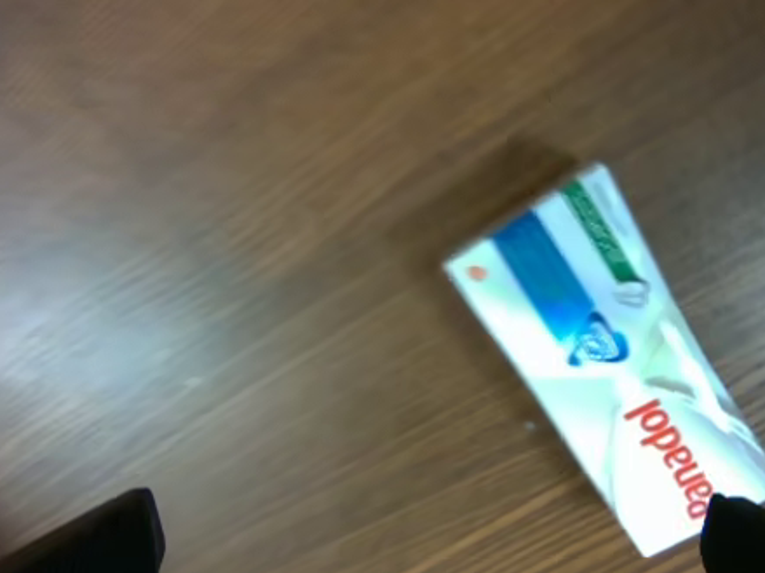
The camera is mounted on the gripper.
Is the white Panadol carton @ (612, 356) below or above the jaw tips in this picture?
In the picture, the white Panadol carton @ (612, 356) is above the jaw tips.

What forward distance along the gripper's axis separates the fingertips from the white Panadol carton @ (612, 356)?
The white Panadol carton @ (612, 356) lies ahead of the gripper tips, along the gripper axis, by 68 millimetres.

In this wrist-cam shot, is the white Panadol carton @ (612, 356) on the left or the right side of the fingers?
Relative to my fingers, the white Panadol carton @ (612, 356) is on my right.

